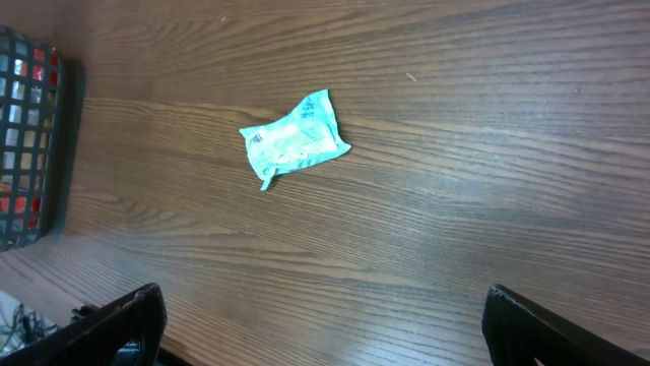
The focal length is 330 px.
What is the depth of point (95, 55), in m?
0.59
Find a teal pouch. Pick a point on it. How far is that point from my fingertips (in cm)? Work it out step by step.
Where the fingertips would meet: at (321, 302), depth: about 9.5 cm
Teal pouch: at (295, 142), depth: about 35.9 cm
Forward = object depth - fingertip depth = 35.9 - 9.5 = 26.4 cm
Right of the fingertips: about -2.9 cm
Down from the fingertips: about -7.7 cm
Total distance = sqrt(forward^2 + right^2 + down^2) = sqrt(26.4^2 + (-2.9)^2 + (-7.7)^2) = 27.7 cm
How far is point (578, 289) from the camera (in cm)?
28.3
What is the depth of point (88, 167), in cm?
58.4
